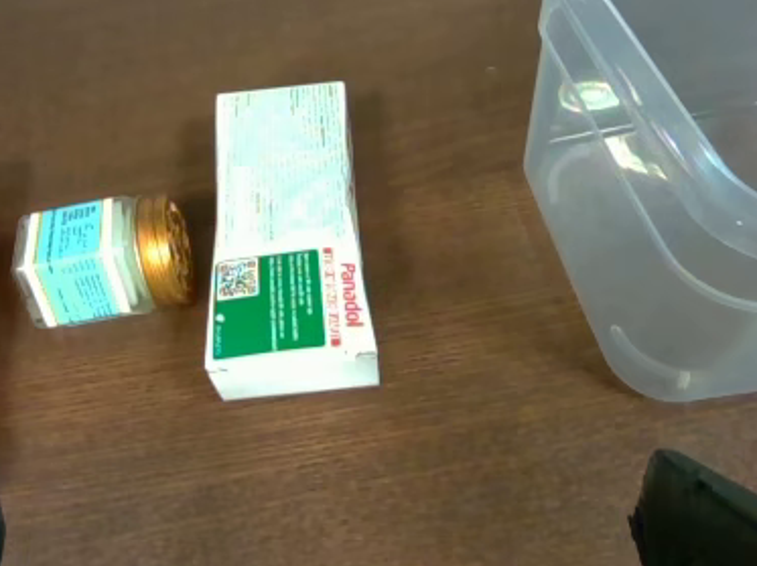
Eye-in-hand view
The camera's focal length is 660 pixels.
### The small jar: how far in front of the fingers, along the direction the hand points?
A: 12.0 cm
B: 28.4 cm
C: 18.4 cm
A

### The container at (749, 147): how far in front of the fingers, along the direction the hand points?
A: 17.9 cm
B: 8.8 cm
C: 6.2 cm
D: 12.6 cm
A

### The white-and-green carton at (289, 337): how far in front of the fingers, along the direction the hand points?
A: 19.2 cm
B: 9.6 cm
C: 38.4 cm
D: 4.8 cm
B

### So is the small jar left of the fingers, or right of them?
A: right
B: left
B

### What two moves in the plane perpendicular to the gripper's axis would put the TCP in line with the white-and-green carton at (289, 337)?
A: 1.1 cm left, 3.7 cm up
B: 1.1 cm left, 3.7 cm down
B

